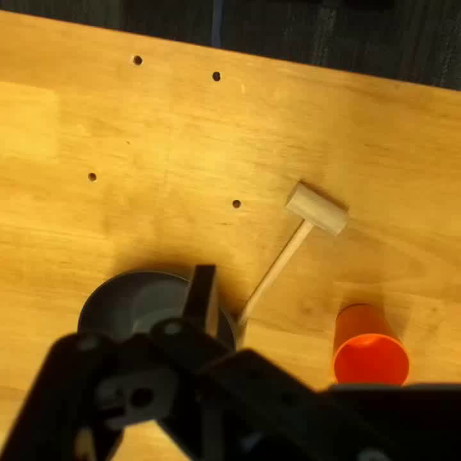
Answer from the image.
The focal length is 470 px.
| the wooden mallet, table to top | 29 millimetres |
